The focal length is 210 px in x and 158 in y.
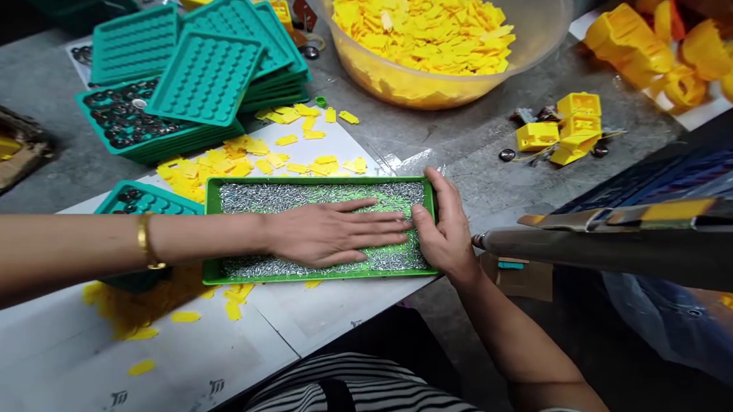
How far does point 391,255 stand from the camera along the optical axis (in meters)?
0.252

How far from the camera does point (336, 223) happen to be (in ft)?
0.749

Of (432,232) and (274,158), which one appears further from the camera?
(274,158)

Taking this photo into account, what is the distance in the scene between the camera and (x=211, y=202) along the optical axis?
0.764ft

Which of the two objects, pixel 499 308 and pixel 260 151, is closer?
pixel 499 308

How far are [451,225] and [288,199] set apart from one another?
18.6 cm

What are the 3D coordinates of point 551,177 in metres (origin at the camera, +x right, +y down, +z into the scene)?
(0.264, -0.052, 0.311)

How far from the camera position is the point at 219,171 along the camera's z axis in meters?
0.267

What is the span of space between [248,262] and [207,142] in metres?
0.198

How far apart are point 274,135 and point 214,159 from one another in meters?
0.083

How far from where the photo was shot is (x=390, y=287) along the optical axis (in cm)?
25.6

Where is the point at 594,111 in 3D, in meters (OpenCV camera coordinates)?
(0.323, -0.174, 0.320)

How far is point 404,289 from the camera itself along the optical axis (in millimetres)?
256

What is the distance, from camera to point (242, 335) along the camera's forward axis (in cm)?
23.1

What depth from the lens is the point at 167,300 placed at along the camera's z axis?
229mm

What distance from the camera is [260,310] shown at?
0.786 ft

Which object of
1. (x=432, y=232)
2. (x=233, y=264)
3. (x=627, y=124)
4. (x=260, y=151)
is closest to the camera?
(x=432, y=232)

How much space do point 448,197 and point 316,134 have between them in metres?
0.201

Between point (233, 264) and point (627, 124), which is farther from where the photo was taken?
point (627, 124)

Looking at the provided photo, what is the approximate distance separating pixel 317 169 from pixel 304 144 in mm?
47

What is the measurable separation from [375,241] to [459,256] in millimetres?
88

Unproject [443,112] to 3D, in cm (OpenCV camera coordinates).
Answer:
(10.8, -17.2, 31.8)

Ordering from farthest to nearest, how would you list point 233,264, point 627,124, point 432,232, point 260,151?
point 627,124
point 260,151
point 233,264
point 432,232
